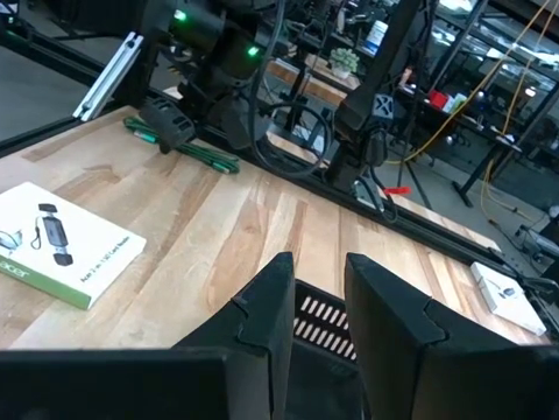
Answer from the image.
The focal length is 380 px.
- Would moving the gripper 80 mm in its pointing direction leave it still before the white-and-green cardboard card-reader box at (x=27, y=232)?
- yes
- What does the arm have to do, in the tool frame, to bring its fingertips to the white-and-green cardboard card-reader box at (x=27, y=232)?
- left by 8.4 in / down by 2.5 in / forward by 6.5 in
